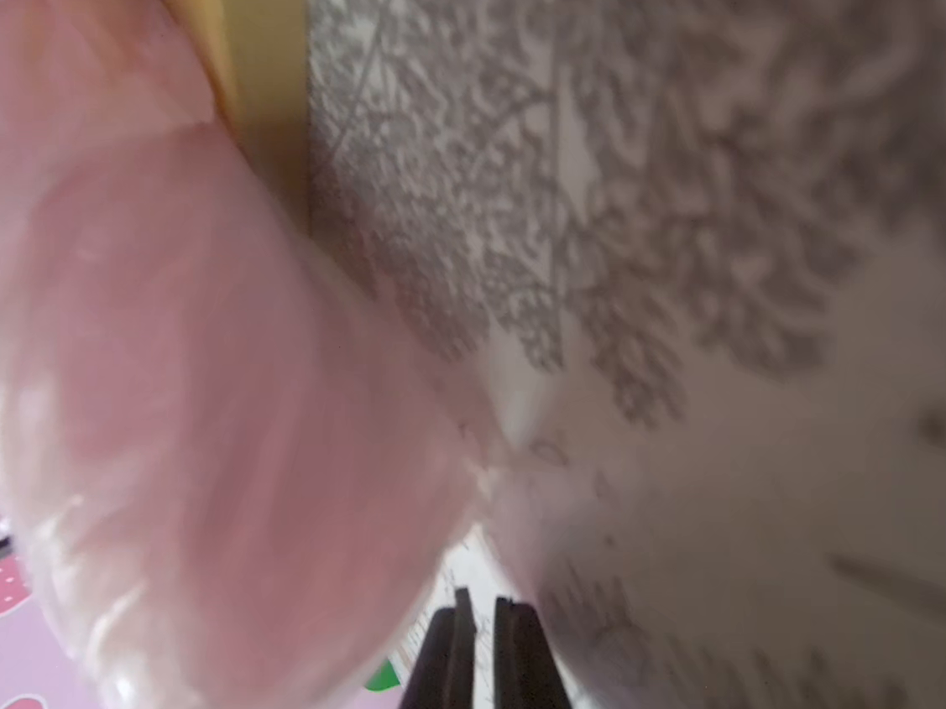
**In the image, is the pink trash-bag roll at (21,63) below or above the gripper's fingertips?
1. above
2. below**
1

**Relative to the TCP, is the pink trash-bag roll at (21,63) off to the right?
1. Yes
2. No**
2

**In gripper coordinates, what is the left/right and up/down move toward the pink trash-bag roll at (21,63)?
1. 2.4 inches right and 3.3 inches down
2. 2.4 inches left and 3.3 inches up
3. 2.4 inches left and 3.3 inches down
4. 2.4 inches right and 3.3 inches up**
2

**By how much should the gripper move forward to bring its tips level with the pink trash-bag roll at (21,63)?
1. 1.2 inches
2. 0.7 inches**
2

